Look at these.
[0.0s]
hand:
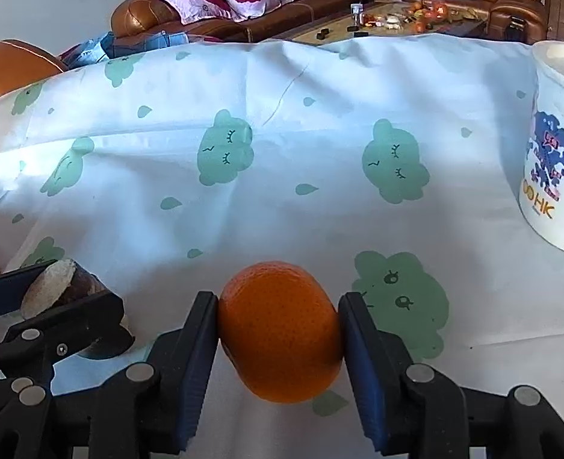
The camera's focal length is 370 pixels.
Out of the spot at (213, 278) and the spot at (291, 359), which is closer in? The spot at (291, 359).
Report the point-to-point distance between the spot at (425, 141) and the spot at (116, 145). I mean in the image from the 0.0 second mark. Roughly 9.5in.
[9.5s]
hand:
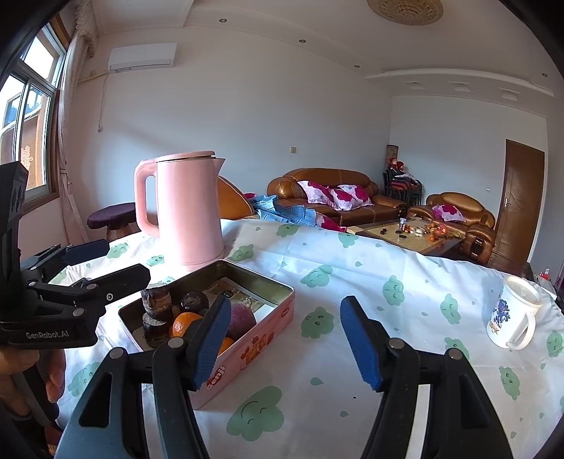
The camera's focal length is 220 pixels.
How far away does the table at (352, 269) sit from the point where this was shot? Roughly 15.7in.
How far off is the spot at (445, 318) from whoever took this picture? Roughly 10.9in.
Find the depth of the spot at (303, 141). Roughly 113.2in.
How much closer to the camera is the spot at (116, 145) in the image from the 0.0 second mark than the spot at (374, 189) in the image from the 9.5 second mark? 125.5in.
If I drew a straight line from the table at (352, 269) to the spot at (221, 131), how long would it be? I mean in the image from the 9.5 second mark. Roughly 96.9in.
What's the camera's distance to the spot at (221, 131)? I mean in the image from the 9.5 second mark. Roughly 88.3in.
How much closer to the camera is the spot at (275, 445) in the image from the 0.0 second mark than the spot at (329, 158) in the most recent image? 121.4in.
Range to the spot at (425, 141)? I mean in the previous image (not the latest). Roughly 9.3in.
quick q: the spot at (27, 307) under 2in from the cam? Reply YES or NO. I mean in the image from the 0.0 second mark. NO.
